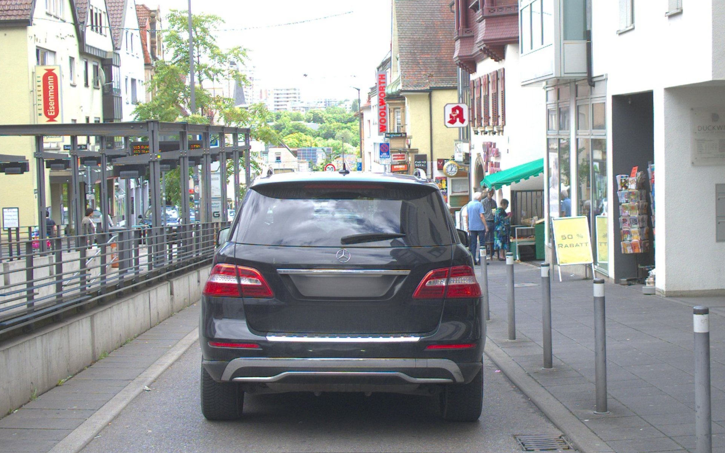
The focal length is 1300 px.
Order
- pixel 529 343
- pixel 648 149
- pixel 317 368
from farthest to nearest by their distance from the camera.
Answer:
pixel 648 149 → pixel 529 343 → pixel 317 368

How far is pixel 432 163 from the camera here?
6940cm

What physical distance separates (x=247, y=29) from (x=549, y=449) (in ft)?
125

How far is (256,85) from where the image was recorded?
3670 cm

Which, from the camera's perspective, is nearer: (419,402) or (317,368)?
(317,368)

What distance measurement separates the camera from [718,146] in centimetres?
1801

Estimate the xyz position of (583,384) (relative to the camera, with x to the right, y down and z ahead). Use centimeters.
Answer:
(182, 129, 1067)

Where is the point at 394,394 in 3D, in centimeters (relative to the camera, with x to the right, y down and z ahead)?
(20, 104, 812)

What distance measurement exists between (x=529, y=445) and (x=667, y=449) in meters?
0.89

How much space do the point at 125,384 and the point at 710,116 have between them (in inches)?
403

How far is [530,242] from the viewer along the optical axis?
32.1 metres

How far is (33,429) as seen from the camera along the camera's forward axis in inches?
342

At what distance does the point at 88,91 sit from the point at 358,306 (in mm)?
53120

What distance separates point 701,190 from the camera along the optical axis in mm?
18026

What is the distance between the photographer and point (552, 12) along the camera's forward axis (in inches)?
943

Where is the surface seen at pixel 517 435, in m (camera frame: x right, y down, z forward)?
(1.04, 1.39, 8.69)

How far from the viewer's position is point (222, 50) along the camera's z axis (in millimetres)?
37215

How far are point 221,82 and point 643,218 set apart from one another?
693 inches

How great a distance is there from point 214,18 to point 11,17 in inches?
688

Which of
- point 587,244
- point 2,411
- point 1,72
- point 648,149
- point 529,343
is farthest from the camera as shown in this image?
point 1,72

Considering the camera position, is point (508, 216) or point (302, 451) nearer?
point (302, 451)

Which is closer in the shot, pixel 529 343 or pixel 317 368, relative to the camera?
pixel 317 368

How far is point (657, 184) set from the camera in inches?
828
